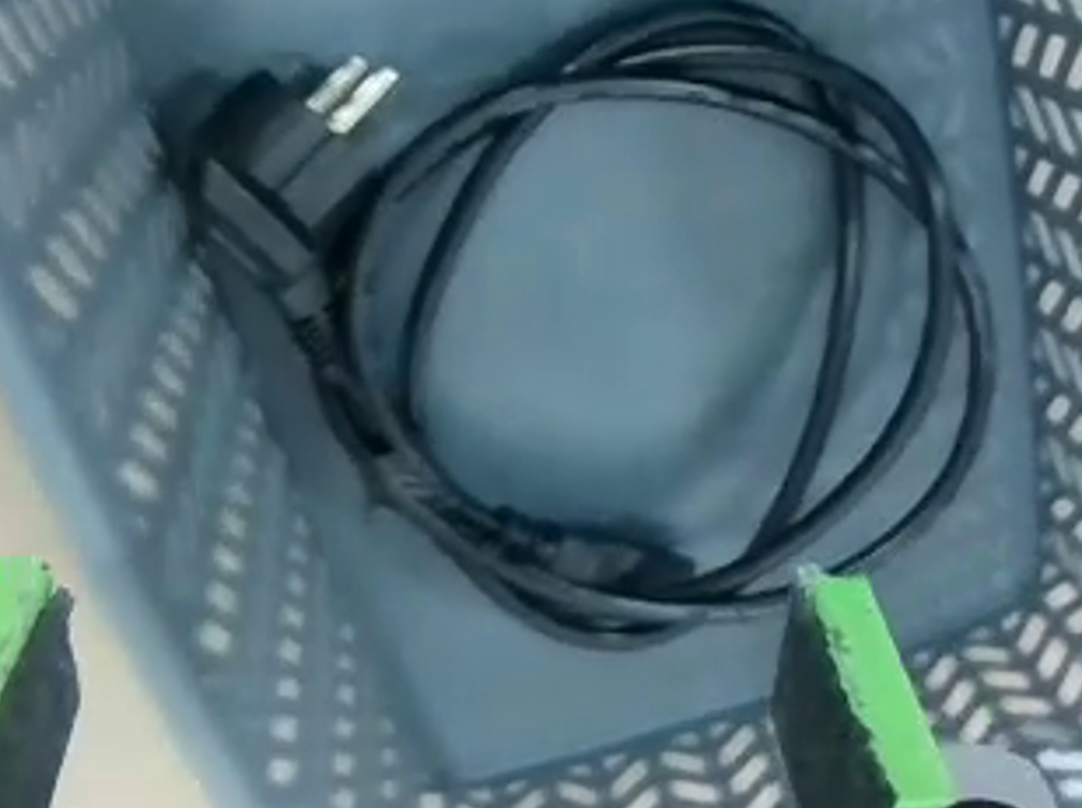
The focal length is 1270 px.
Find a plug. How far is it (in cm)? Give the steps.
Location: (274, 169)
Endpoints: (193, 147), (346, 197)
Size in pixels = sqrt((346 - 193)**2 + (197 - 147)**2) = 161 px
Real size ~ 3.4 cm
Distance = focal length * real size / size in pixels = 1270 * 3.4 / 161 = 26.8 cm
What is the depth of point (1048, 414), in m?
0.336
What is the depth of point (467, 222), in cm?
28.6
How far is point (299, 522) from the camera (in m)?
0.312
